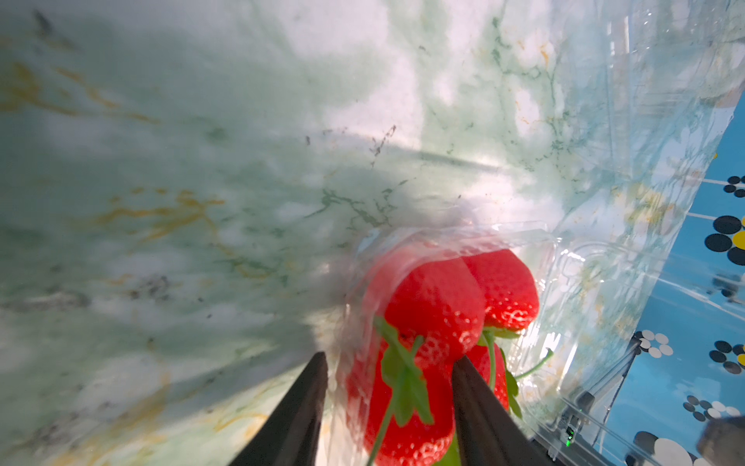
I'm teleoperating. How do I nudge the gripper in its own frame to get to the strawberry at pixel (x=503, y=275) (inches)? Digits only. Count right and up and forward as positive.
(1.9, 0.8, 0.9)
